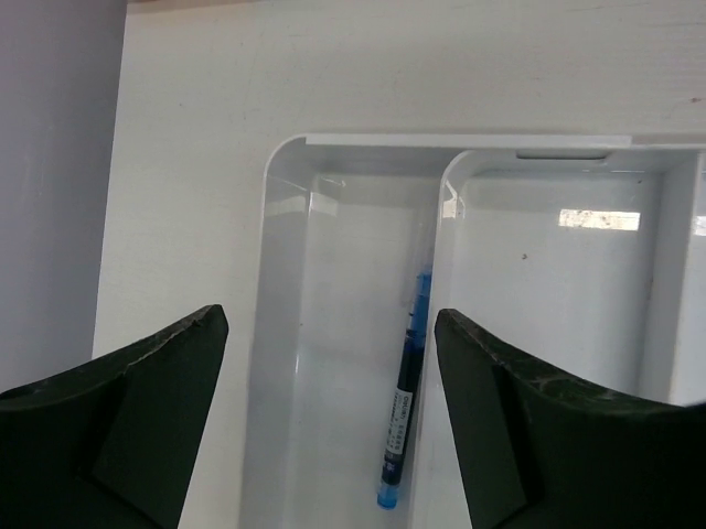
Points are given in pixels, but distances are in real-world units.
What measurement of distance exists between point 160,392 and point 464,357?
2.97 inches

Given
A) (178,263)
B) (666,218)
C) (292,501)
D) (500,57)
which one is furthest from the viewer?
(178,263)

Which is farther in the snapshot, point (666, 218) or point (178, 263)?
point (178, 263)

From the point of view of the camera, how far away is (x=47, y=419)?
63 millimetres

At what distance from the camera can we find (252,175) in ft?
0.788

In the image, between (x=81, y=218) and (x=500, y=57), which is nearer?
(x=500, y=57)

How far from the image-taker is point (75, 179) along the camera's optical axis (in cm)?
28.9

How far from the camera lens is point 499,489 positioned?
88mm

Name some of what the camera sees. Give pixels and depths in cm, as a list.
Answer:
- blue pen [403,402]: 20.1 cm

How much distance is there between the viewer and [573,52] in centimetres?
18.1

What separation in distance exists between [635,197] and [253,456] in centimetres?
19.6

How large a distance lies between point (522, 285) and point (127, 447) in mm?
160

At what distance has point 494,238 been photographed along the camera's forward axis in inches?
7.50

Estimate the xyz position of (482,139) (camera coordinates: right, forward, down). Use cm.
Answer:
(5.0, 15.5, -4.7)

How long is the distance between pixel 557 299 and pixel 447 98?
103mm

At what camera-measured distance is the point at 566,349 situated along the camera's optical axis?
180 millimetres

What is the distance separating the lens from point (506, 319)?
0.189 meters

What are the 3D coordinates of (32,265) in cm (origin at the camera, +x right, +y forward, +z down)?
(-19.9, 27.2, -0.2)
